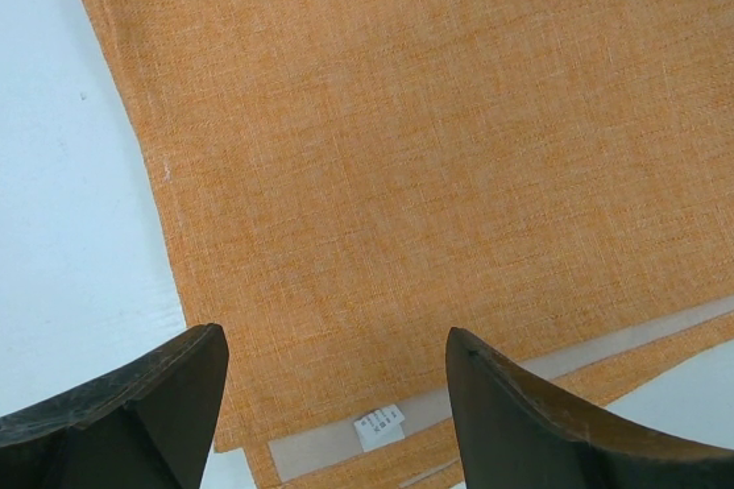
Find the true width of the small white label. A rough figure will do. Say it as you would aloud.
Twenty-eight millimetres
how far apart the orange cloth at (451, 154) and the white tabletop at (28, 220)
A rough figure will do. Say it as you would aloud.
Two hundred seventy-four millimetres
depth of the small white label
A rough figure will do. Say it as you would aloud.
Three hundred one millimetres
